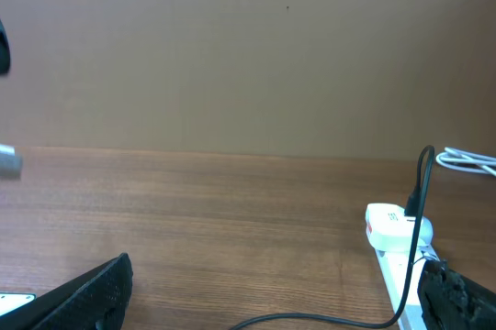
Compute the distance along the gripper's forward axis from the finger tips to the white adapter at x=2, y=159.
0.171 meters more.

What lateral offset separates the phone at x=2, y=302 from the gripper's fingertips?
Probably 0.273 meters to the left.

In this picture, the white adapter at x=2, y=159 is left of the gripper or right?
Confirmed: left.

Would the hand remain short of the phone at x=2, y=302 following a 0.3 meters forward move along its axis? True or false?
False.

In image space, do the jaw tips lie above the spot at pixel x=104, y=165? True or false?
False.

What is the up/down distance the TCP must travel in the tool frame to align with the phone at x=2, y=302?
Target offset 0.176 meters down.

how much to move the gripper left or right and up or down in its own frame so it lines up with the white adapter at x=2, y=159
The gripper should go 0.249 meters to the left and 0.035 meters down.

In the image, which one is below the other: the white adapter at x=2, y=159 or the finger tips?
In the image, the finger tips are below the white adapter at x=2, y=159.

